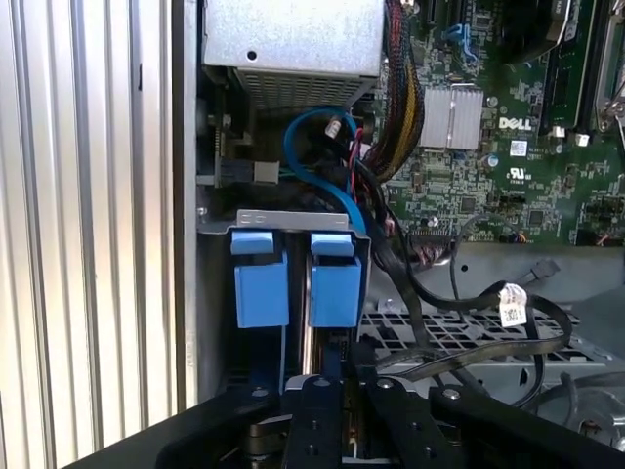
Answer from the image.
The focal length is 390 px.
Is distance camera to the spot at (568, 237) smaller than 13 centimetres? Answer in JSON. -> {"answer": false}
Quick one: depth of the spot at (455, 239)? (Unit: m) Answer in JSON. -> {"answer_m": 0.303}
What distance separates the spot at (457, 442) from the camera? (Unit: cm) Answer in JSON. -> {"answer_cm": 9.6}
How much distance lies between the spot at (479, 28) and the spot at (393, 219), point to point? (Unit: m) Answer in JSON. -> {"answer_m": 0.150}
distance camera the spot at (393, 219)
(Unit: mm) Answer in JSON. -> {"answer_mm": 287}
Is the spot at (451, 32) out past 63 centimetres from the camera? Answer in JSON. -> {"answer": false}
